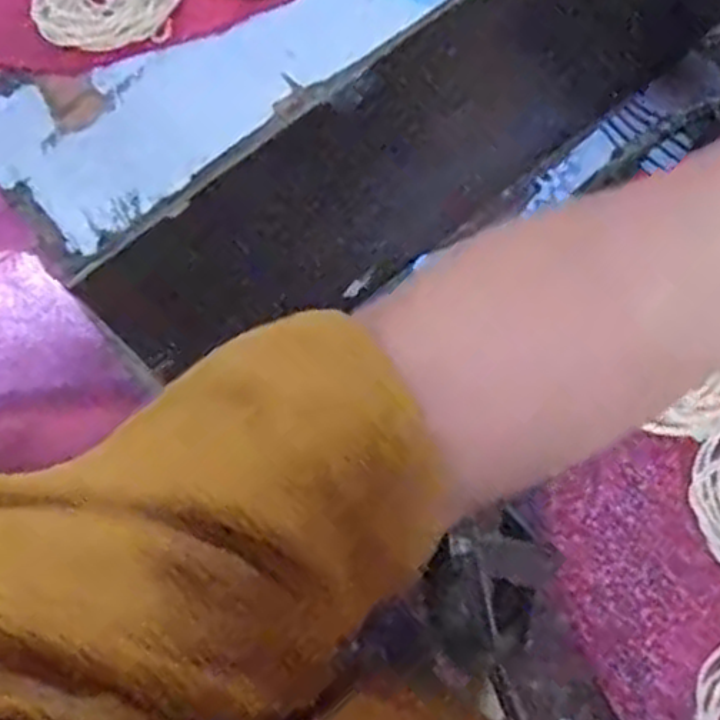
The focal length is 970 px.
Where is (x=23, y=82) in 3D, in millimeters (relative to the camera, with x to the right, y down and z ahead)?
(-168, -141, 491)

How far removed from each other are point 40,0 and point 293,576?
37.4cm

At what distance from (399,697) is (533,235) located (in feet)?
0.481

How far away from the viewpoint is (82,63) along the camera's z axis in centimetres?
49.2

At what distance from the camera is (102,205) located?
18.25 inches

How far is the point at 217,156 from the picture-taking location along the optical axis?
0.463 meters

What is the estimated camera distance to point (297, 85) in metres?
0.471

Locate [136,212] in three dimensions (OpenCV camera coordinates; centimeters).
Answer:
(-10.4, -7.0, 45.8)

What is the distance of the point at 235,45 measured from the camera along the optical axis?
1.597 feet

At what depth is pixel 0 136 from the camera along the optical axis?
48.0cm

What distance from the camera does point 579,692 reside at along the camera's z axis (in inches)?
15.37

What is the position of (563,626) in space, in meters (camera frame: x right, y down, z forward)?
(0.084, 0.108, 0.399)

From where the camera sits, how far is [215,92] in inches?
18.67

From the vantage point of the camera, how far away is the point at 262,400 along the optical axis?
294 mm

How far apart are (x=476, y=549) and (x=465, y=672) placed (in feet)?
0.158
